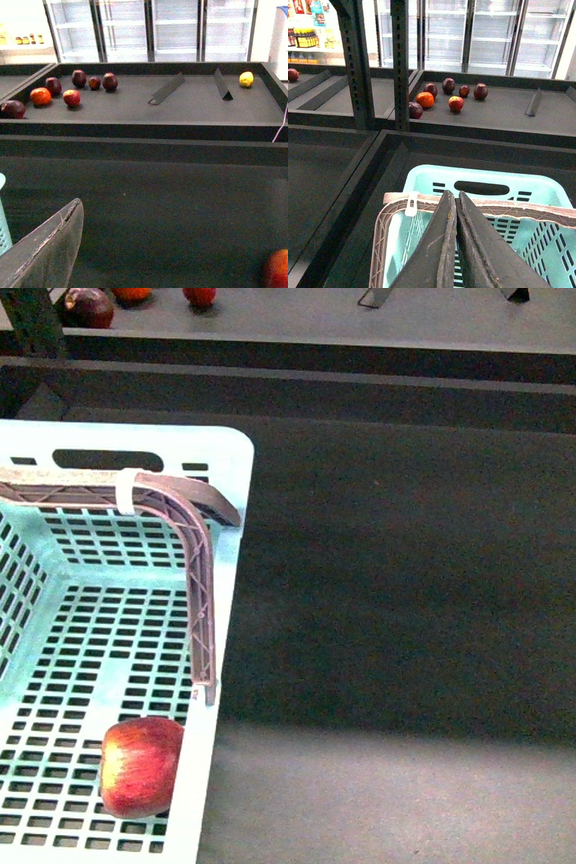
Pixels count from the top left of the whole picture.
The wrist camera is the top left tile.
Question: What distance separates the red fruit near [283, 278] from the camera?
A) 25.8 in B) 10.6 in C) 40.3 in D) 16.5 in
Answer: D) 16.5 in

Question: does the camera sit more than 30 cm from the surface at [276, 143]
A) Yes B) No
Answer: A) Yes

